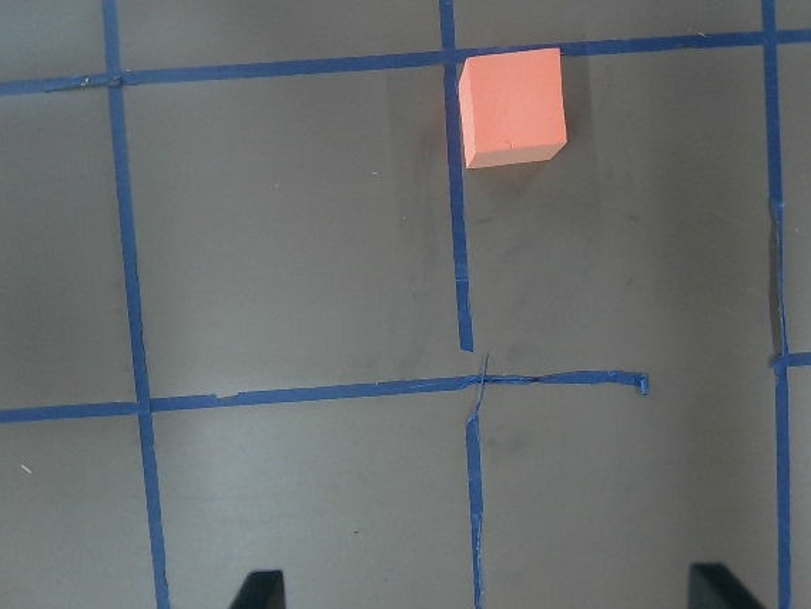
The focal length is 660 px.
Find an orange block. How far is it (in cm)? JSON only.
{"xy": [512, 109], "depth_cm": 42.9}
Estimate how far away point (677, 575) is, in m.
0.515
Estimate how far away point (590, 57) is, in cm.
48.4
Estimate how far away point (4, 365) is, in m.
0.494
